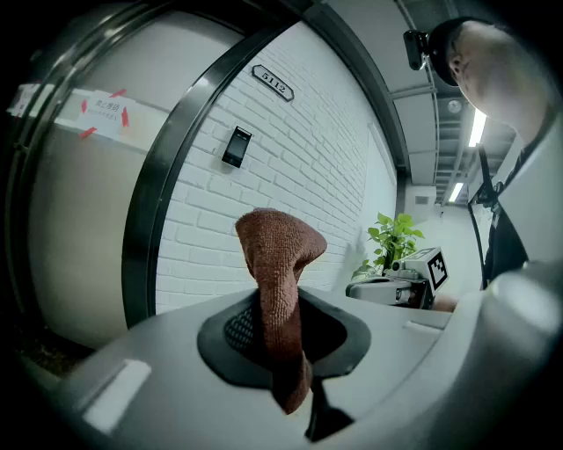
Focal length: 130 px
[request] Find the distance between pixel (266, 221) and the camera. Measure in mm. A rough figure will do. Return JSON.
[reply] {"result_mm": 89}
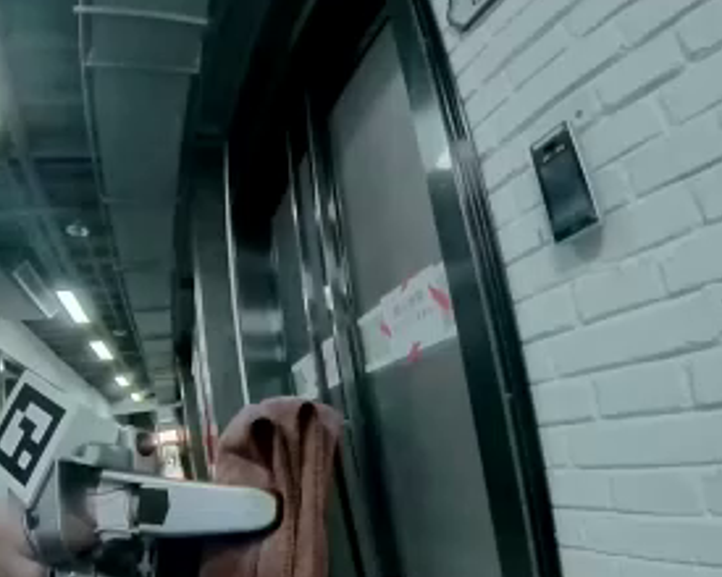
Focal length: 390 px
[request] Find the distance between pixel (662, 452) and the camera. Measure in mm. A rough figure will do. Return JSON.
[reply] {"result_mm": 349}
